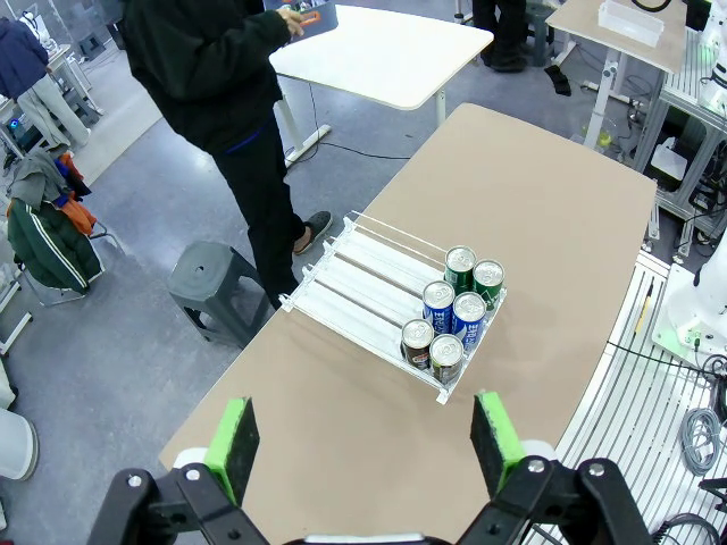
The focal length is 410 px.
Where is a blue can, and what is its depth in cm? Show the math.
Pixel: (468, 312)
Opposite edges: (452, 321), (484, 323)
Size in the image = sqrt((484 - 452)^2 + (323 - 321)^2) = 32 px
Physical size: about 5.0 cm
Depth = focal length * physical size / size in the image = 410 * 5.0 / 32 = 64.1 cm
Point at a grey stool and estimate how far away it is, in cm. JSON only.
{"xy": [208, 271], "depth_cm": 150.1}
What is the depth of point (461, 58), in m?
1.233
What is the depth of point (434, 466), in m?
0.632
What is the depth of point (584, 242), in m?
0.802
